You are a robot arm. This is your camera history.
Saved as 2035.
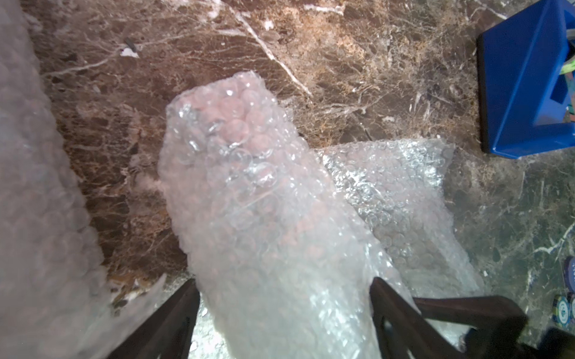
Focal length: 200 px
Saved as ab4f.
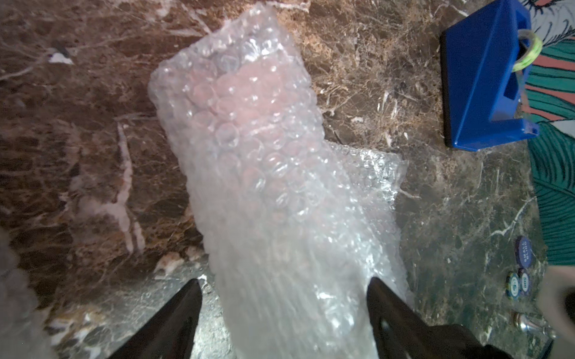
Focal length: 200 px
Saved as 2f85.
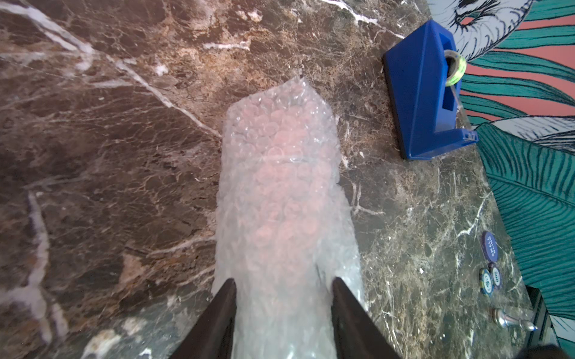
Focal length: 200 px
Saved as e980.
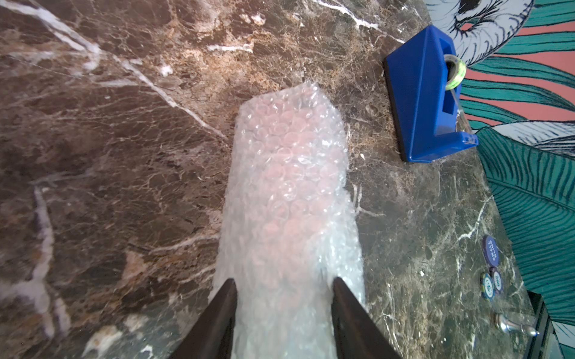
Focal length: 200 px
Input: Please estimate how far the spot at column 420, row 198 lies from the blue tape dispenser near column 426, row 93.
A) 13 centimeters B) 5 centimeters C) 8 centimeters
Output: A
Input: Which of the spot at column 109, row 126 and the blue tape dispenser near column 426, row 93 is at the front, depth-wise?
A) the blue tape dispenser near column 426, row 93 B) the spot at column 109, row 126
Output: B
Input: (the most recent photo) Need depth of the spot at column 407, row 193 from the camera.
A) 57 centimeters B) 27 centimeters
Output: B
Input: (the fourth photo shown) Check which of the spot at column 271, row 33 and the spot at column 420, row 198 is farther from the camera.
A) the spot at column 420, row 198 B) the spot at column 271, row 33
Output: A
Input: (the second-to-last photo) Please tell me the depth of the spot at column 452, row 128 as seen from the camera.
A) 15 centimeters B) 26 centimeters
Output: B
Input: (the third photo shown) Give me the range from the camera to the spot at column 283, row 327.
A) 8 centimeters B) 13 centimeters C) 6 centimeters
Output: A
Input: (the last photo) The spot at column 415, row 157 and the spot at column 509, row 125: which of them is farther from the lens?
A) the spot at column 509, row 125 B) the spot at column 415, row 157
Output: A
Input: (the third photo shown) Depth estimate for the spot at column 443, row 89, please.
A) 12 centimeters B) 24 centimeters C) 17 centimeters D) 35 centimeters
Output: B
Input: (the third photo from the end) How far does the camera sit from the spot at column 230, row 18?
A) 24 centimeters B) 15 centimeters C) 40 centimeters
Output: B
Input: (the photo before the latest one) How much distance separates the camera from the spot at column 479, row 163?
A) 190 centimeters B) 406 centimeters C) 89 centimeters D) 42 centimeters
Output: D
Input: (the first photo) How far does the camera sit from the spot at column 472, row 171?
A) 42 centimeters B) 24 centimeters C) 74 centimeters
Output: B
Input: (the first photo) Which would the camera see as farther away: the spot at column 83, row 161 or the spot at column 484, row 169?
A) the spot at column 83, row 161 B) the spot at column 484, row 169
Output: B
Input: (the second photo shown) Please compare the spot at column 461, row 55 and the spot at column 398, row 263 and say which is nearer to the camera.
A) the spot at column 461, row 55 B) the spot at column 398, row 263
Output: B
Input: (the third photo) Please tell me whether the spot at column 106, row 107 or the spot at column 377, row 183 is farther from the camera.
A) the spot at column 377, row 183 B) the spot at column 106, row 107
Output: A
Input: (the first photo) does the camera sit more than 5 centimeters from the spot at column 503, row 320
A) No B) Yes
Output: B
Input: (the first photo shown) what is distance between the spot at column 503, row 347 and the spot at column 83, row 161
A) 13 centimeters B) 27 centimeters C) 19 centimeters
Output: B
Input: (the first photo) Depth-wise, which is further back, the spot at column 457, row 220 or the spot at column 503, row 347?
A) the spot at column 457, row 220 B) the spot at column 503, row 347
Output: A
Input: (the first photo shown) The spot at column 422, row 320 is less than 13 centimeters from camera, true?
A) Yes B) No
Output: A
